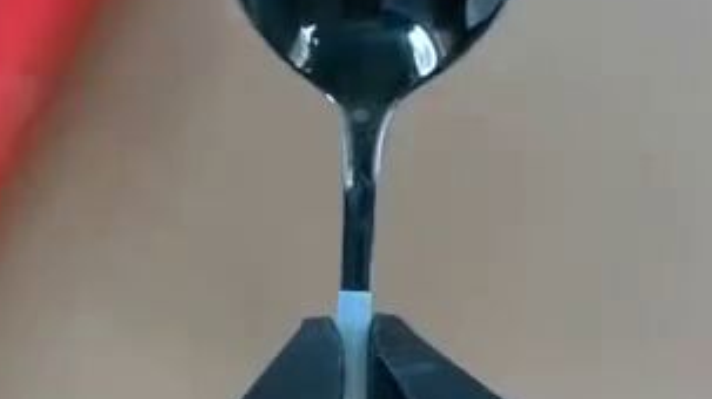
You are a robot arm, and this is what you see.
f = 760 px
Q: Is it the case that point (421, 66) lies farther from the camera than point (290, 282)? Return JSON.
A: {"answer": false}
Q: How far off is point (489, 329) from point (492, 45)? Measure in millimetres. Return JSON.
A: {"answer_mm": 52}
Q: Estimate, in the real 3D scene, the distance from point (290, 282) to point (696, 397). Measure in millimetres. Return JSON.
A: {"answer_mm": 78}
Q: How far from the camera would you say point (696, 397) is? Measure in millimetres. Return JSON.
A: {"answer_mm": 143}
